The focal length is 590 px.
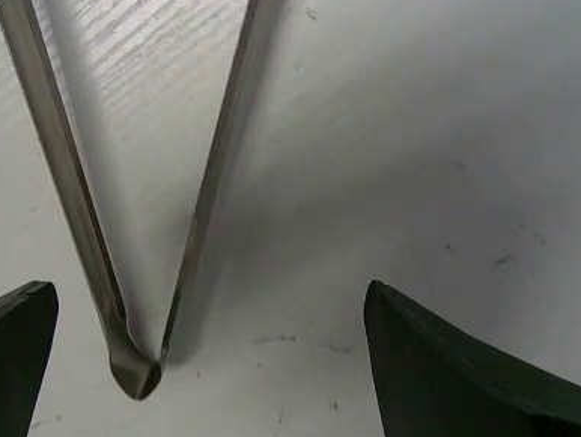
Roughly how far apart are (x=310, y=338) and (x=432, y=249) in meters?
0.055

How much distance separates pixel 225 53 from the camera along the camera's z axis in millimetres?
187

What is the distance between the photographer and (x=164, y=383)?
0.754 feet

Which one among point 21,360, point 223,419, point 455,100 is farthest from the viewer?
point 223,419

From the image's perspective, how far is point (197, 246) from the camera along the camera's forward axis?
0.209 m

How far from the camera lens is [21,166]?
0.202 meters

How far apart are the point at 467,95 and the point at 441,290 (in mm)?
66

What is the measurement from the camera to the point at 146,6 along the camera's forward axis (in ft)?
0.601

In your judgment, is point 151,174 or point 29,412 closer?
point 29,412

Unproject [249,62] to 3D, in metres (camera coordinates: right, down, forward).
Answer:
(-0.013, -0.049, 0.187)

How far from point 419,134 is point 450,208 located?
0.027m

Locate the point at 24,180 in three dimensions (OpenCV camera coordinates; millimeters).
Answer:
(-95, -14, 204)

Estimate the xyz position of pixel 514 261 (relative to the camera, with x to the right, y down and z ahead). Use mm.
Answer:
(75, 15, 205)

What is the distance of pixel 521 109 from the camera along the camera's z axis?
189 millimetres

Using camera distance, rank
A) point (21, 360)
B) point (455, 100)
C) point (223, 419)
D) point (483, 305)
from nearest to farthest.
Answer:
point (21, 360)
point (455, 100)
point (483, 305)
point (223, 419)

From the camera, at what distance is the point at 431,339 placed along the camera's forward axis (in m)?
0.108

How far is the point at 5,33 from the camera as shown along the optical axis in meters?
0.187

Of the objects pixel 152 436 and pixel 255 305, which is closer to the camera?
pixel 255 305

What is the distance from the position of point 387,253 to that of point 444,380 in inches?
4.27

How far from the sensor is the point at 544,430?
69 millimetres

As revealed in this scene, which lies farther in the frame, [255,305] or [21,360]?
[255,305]

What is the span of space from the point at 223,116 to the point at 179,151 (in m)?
0.019

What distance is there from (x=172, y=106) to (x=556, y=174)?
0.410 feet
